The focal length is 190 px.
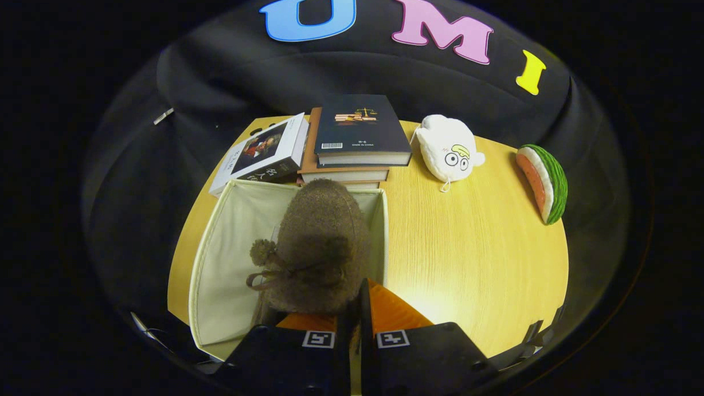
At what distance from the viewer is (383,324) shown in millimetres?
74

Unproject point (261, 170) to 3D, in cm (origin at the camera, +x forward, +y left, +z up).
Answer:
(32.1, 17.0, 6.1)

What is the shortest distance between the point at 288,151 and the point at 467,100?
665mm

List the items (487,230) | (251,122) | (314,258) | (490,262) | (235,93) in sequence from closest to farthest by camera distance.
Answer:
(314,258) → (490,262) → (487,230) → (235,93) → (251,122)

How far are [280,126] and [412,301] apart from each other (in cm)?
50.5

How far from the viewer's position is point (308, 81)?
0.510 metres

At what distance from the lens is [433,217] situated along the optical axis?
1.202ft

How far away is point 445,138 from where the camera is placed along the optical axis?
360 mm

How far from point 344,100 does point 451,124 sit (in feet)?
0.913

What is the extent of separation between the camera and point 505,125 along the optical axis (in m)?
0.564

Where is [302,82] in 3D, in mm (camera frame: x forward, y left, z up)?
(513, 172, 458)

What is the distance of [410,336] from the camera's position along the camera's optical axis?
5.6 centimetres

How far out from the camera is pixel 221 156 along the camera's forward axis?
2.336 feet

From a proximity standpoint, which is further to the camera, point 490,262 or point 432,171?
point 432,171

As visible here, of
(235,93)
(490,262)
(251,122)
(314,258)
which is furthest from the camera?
(251,122)

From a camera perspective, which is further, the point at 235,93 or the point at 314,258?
the point at 235,93

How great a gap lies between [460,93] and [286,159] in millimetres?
648

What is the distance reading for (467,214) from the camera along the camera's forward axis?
36.7 cm

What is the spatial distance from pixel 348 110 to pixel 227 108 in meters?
0.557

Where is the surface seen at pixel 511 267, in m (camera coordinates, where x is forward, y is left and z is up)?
(0.275, -0.355, -0.171)

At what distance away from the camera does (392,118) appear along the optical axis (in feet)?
1.219

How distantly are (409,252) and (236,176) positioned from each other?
1.276 ft

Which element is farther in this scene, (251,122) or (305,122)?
(251,122)
